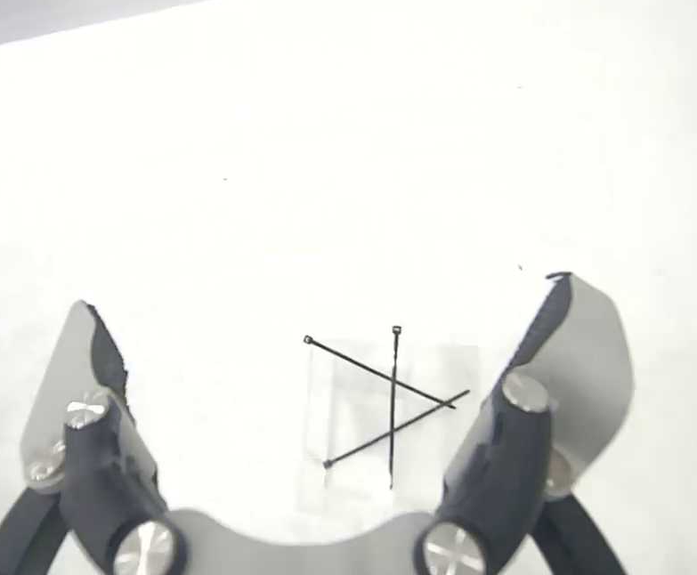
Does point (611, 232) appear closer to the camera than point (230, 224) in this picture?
yes

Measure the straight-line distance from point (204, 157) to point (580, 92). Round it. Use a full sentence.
Measured point to point, point (204, 157) and point (580, 92) are 0.30 m apart.

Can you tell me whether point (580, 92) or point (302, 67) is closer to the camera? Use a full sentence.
Weighing point (580, 92) against point (302, 67) for camera distance, the nearer is point (580, 92).

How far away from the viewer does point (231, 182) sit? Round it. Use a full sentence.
The z-distance from the camera to point (231, 182) is 0.34 m.

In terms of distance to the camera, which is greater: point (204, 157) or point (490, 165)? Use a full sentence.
Between point (204, 157) and point (490, 165), the one lying at greater depth is point (204, 157).

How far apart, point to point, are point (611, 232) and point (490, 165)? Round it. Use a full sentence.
distance from point (611, 232) to point (490, 165) is roughly 0.08 m

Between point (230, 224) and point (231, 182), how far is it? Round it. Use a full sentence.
The 3D distance between point (231, 182) and point (230, 224) comes to 0.04 m.

